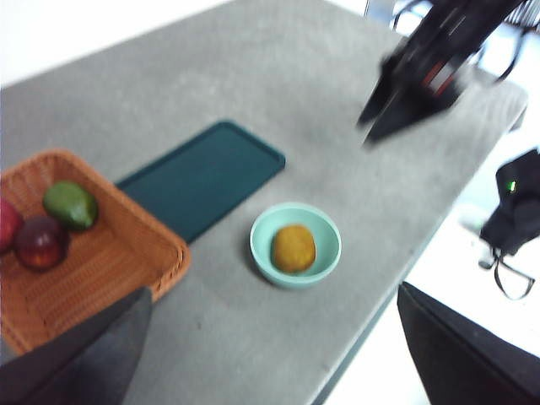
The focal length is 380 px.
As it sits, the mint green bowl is 1.9 inches tall.
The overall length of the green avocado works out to 3.0 inches.
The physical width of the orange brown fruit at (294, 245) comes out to 2.2 inches.
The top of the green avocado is 2.6 inches above the table.
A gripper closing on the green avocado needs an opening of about 2.0 inches.
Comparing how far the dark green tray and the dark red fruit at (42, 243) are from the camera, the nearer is the dark red fruit.
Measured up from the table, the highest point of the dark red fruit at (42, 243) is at 2.8 inches.
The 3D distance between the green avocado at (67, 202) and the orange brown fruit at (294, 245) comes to 11.7 inches.
